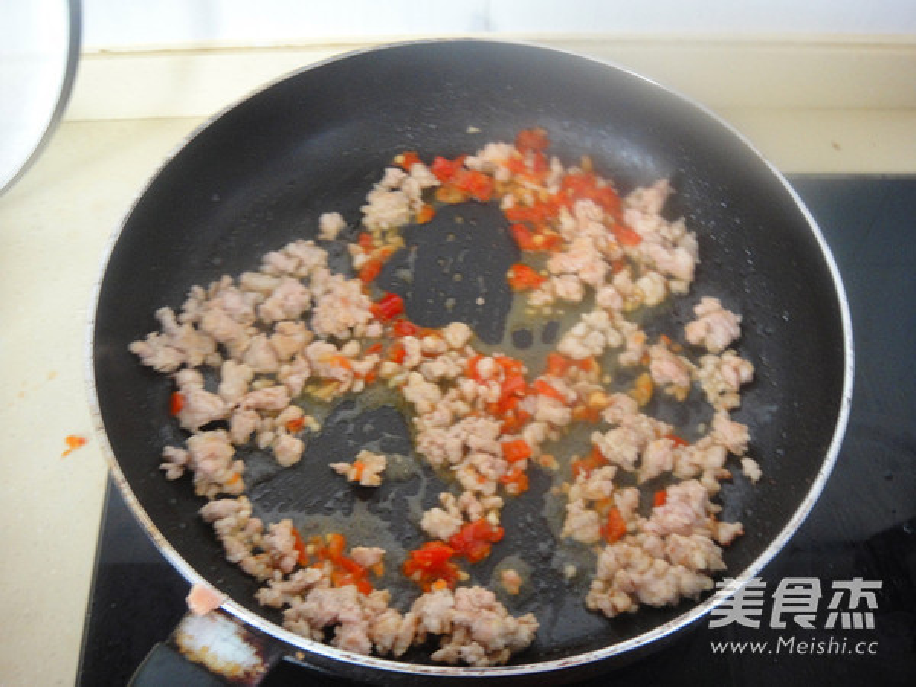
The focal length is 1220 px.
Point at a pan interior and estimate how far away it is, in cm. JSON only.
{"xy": [460, 115], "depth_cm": 55.3}
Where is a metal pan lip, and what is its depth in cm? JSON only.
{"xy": [512, 667], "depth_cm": 38.3}
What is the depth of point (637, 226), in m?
0.524
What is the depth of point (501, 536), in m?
0.457
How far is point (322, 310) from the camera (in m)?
0.503
